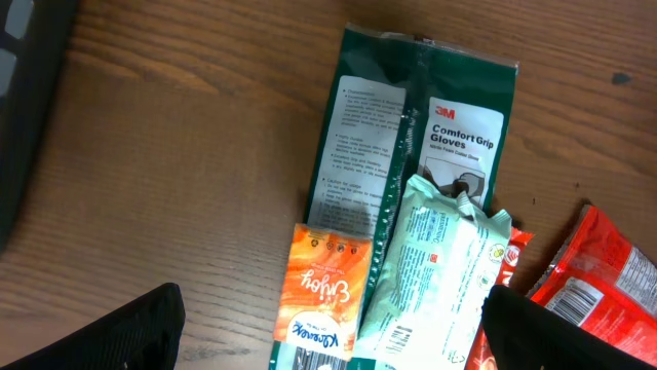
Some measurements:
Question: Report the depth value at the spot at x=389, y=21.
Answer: 0.261 m

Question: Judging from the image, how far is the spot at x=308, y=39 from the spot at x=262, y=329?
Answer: 0.219 m

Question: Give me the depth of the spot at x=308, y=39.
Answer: 0.256 m

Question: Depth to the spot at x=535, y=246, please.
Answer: 0.254 m

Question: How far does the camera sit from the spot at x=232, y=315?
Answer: 0.239 m

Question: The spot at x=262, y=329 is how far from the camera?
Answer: 0.239 m

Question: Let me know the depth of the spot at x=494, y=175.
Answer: 0.252 m

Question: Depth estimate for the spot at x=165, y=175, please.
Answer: 0.243 m

